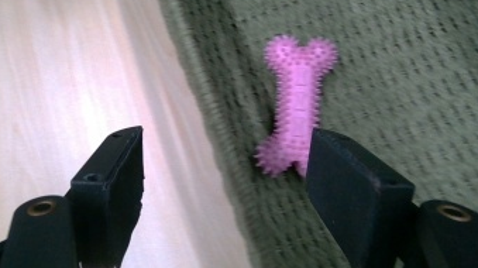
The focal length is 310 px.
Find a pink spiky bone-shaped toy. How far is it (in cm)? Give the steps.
Location: (301, 64)
Endpoints: (291, 164), (302, 46)
Apparent size = √((302 - 291)² + (164 - 46)²) = 119 px
Physical size ≈ 9.8 cm
Depth = focal length × physical size / apparent size = 310 × 9.8 / 119 = 25.5 cm
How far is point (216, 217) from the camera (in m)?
0.259
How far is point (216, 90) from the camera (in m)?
0.279
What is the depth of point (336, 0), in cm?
28.7
